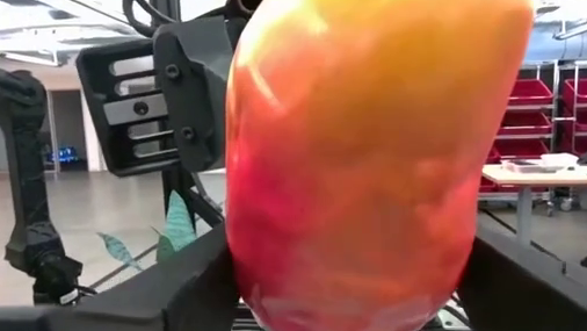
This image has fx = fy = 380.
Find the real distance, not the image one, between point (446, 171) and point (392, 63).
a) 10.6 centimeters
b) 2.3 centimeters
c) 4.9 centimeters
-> b) 2.3 centimeters
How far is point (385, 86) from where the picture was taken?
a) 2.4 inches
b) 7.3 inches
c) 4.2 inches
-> a) 2.4 inches
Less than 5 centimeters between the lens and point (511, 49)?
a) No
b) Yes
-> a) No
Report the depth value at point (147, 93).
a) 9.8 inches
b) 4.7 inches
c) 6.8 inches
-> c) 6.8 inches
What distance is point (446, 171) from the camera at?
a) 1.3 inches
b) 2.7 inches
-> b) 2.7 inches
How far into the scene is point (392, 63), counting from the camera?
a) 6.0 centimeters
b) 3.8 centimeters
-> a) 6.0 centimeters
